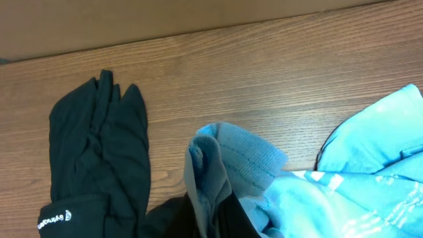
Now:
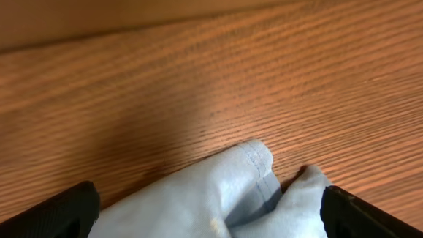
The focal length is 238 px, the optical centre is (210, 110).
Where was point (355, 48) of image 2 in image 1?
[333, 39]
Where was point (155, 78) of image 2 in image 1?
[234, 47]
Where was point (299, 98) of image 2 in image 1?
[297, 60]
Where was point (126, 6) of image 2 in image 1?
[226, 18]
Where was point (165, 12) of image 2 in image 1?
[241, 20]
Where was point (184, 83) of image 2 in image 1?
[246, 50]
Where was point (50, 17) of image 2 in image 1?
[200, 22]
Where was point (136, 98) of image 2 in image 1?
[226, 55]
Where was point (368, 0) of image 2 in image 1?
[348, 14]
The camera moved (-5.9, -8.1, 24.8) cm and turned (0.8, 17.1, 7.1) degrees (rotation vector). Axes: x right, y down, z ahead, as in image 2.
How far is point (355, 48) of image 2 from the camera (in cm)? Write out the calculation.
In image 1: (333, 39)
Lens distortion: small
Without the rotation = (333, 39) rotated by (-0.8, -17.1, -7.1) degrees = (245, 40)
Shift in x = 245 - 355 = -110 px
Pixels from centre = 245 - 210 = 35 px
Depth = (focal length * move right - pixels from centre * move ahead) / shift = (238 * (-5.9) - 35 * 24.8) / (-110) = (-1404.2 - 868) / (-110) = -2272.2 / (-110) = 20.7 cm
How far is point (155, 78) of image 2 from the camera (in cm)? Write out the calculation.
In image 1: (234, 47)
Lens distortion: small
Without the rotation = (234, 47) rotated by (-0.8, -17.1, -7.1) degrees = (154, 51)
Shift in y = 51 - 78 = -27 px
Pixels from centre = 51 - 110 = -59 px
Depth = (focal length * move down - pixels from centre * move ahead) / shift = (238 * (-8.1) - (-59) * 24.8) / (-27) = (-1927.8 - (-1463.2)) / (-27) = -464.6 / (-27) = 17.2 cm
